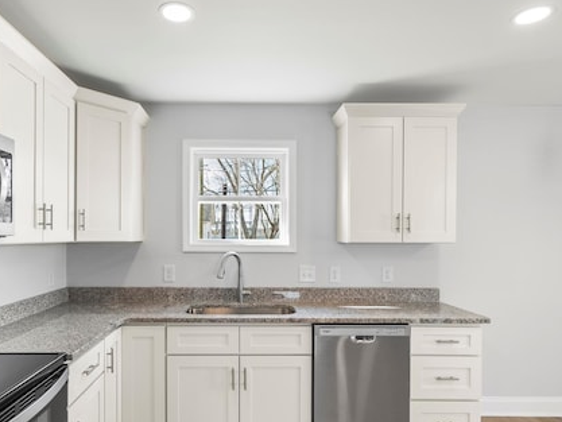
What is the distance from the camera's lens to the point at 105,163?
2.68 meters

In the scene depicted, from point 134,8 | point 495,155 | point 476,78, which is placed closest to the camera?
point 134,8

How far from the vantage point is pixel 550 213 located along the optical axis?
3498 millimetres

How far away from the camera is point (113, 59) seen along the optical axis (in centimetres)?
239

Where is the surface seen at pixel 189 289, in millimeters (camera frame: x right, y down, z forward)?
(-693, 586, 3118)

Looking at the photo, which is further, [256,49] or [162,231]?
[162,231]

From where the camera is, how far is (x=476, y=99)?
3.33 meters

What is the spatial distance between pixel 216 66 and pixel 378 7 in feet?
3.22

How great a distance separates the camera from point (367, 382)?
8.60 feet

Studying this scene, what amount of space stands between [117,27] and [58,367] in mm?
1575

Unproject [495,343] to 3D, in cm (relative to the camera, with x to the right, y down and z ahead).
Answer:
(163, 102, 342)

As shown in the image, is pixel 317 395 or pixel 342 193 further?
pixel 342 193

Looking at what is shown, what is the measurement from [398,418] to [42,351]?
2.08 m

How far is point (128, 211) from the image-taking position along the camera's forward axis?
9.09ft

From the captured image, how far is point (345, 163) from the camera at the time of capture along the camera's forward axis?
3.06m

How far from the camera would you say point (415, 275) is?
3334mm

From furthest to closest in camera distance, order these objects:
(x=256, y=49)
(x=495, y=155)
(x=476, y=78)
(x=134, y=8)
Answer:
1. (x=495, y=155)
2. (x=476, y=78)
3. (x=256, y=49)
4. (x=134, y=8)

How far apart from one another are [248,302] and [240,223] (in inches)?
24.9

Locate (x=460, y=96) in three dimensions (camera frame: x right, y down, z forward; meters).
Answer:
(1.29, -0.83, 3.28)

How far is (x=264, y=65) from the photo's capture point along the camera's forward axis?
2533 millimetres

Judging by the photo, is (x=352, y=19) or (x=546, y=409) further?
(x=546, y=409)

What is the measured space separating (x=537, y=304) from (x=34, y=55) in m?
3.78

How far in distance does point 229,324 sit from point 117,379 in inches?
28.7
